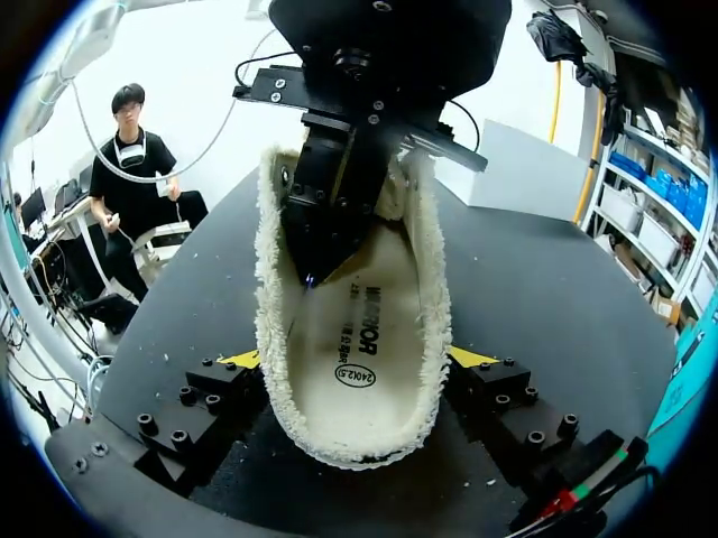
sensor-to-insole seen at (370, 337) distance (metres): 0.110
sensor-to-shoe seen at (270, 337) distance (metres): 0.082
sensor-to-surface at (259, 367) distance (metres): 0.082
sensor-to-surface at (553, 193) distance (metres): 0.314
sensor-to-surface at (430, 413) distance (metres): 0.071
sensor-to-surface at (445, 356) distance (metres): 0.083
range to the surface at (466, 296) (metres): 0.172
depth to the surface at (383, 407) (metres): 0.080
